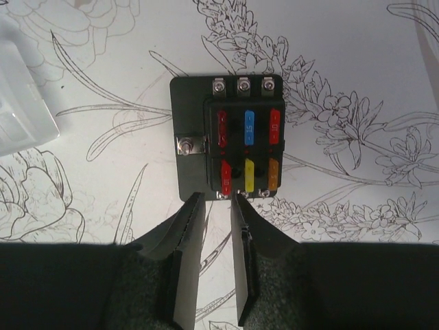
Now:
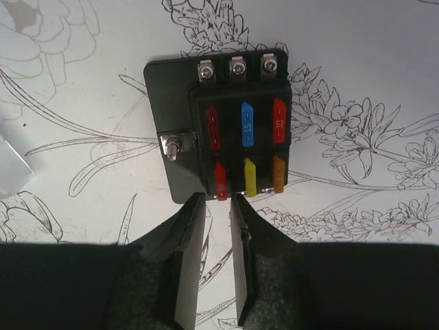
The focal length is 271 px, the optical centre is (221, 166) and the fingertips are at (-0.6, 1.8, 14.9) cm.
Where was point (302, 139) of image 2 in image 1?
[298, 124]
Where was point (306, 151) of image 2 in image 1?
[301, 136]
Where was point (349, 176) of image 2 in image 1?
[340, 166]
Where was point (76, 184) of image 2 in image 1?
[94, 149]
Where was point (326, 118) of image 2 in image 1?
[319, 106]
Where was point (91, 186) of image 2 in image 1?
[108, 152]
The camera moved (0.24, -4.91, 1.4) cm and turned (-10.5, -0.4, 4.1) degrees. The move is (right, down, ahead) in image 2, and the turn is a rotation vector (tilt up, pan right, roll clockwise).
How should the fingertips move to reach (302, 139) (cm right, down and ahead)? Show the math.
Match in image 1: (298, 124)
Lens distortion: small
Corrected for the turn = (298, 124) rotated by (10.5, 0.4, -4.1) degrees = (299, 65)
Shift in y = 65 − 139 = -74 px
Pixels from centre = 65 − 166 = -101 px
Depth = (focal length × move down − pixels from centre × move ahead) ÷ shift = (271 × (-4.91) − (-101) × 1.4) ÷ (-74) = (-1330.61 − (-141.4)) ÷ (-74) = -1189.21 ÷ (-74) = 16.1 cm
Right of the camera = (x − centre x) × depth ÷ focal length = (302 − 221) × 16.1 ÷ 271 = 4.8 cm
Down from the camera = (y − centre y) × depth ÷ focal length = (139 − 166) × 16.1 ÷ 271 = -1.6 cm
Offset = (right, down, depth) − fingertips = (4.8, -1.6, 16.1) − (-0.6, 1.8, 14.9) = (5.4, -3.4, 1.2) cm
Would closing now pinch that exact spot? no
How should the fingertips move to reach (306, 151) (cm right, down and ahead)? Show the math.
Match in image 1: (301, 136)
Lens distortion: small
Corrected for the turn = (301, 136) rotated by (10.5, 0.4, -4.1) degrees = (302, 78)
Shift in y = 78 − 151 = -73 px
Pixels from centre = 78 − 166 = -88 px
Depth = (focal length × move down − pixels from centre × move ahead) ÷ shift = (271 × (-4.91) − (-88) × 1.4) ÷ (-73) = (-1330.61 − (-123.2)) ÷ (-73) = -1207.41 ÷ (-73) = 16.5 cm
Right of the camera = (x − centre x) × depth ÷ focal length = (306 − 221) × 16.5 ÷ 271 = 5.2 cm
Down from the camera = (y − centre y) × depth ÷ focal length = (151 − 166) × 16.5 ÷ 271 = -0.9 cm
Offset = (right, down, depth) − fingertips = (5.2, -0.9, 16.5) − (-0.6, 1.8, 14.9) = (5.8, -2.7, 1.6) cm
Would closing now pinch that exact spot? no
